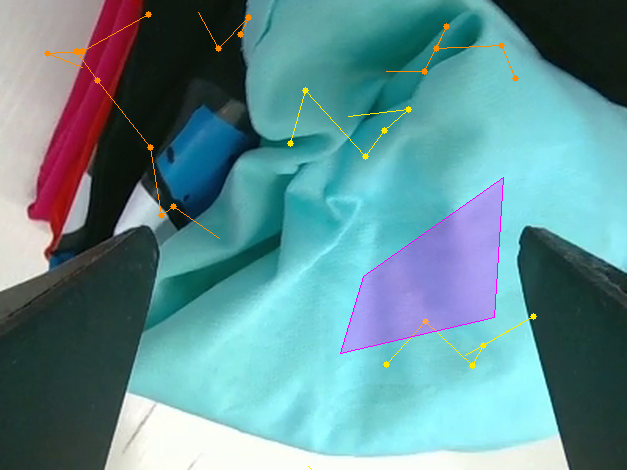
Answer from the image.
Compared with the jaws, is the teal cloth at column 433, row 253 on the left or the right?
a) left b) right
b)
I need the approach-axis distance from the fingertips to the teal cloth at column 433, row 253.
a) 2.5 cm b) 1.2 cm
a)
